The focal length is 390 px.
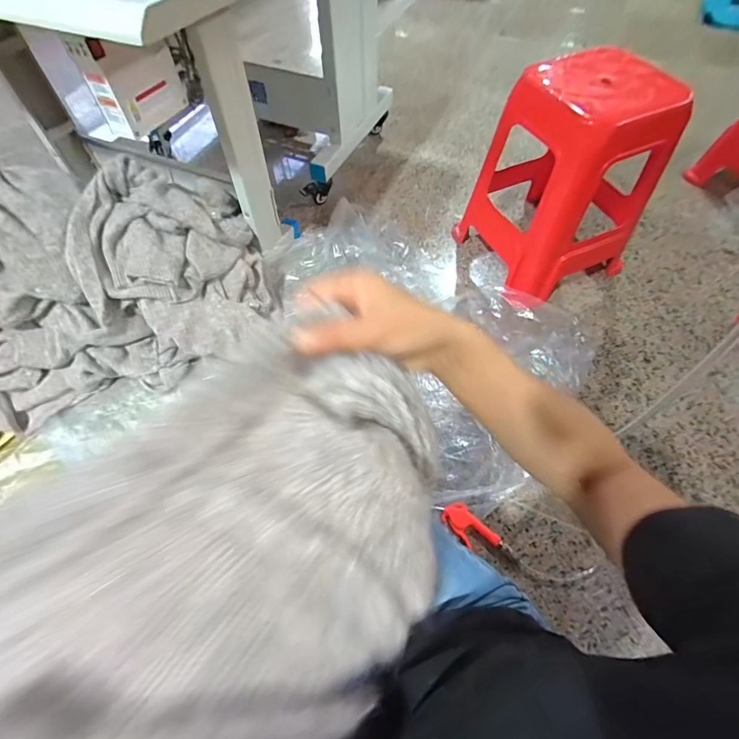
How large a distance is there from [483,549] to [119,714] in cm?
81.3

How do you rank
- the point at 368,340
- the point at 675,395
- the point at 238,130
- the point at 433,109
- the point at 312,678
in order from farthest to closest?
the point at 433,109, the point at 675,395, the point at 238,130, the point at 368,340, the point at 312,678

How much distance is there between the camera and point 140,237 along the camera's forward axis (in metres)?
0.95

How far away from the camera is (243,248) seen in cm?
109.2

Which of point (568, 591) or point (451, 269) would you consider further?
point (451, 269)

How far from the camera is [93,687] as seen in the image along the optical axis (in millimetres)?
146

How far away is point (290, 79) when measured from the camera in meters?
1.37

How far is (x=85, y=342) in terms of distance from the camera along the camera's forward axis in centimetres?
95.2

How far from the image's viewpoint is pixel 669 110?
79.2 cm

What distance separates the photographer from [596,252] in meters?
1.17

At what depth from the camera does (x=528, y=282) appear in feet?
3.56

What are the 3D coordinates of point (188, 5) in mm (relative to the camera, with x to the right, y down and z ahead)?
(-266, -535, 570)

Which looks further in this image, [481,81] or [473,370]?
[481,81]

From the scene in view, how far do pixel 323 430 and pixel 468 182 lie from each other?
1.43m

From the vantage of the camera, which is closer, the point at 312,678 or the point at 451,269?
the point at 312,678

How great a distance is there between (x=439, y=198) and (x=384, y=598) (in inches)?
55.70

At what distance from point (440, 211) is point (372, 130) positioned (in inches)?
17.87

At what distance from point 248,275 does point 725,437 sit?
4.117 feet

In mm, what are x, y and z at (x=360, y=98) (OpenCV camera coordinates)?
(-29, -896, 1287)

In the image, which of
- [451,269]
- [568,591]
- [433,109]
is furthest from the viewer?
[433,109]

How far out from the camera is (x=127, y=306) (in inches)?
38.34

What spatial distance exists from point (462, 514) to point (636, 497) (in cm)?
59.2

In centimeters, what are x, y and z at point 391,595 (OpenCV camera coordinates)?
(1.1, 11.8, 20.3)
